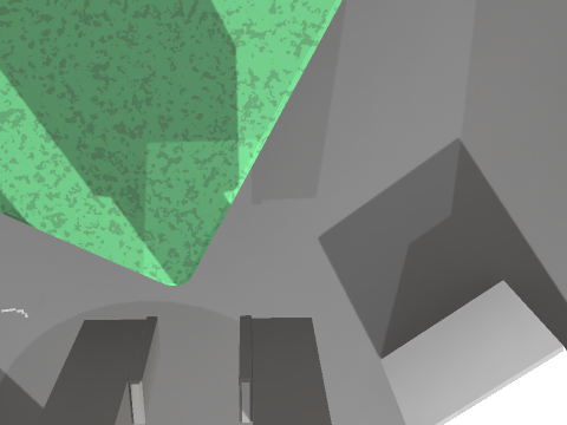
The range from the camera to the spot at pixel <445, 38> is 13cm.
The spot at pixel <182, 405> appears at a camera distance of 16cm.
The Euclidean distance from the spot at pixel <331, 1> to the spot at pixel <403, 139> measures 5cm.
